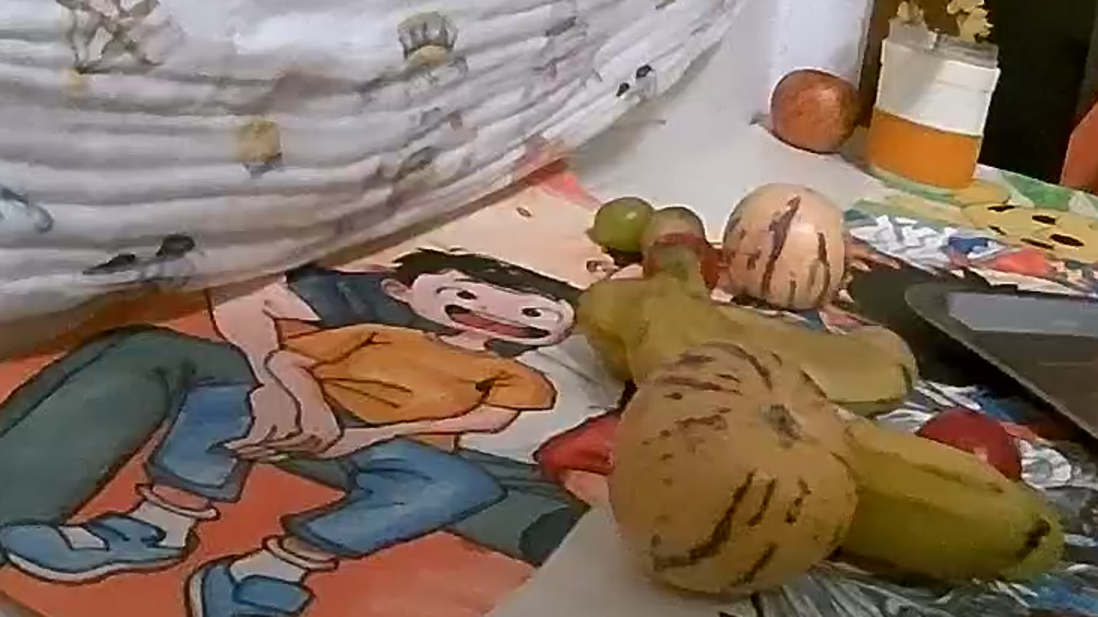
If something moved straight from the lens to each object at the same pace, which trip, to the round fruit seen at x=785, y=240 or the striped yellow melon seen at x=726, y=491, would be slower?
the round fruit
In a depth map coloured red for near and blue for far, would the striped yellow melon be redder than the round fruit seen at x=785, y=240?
yes
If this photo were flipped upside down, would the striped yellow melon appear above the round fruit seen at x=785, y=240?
yes
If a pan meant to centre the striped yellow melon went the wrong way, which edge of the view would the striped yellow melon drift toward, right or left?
right
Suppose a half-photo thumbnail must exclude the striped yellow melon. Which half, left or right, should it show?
left
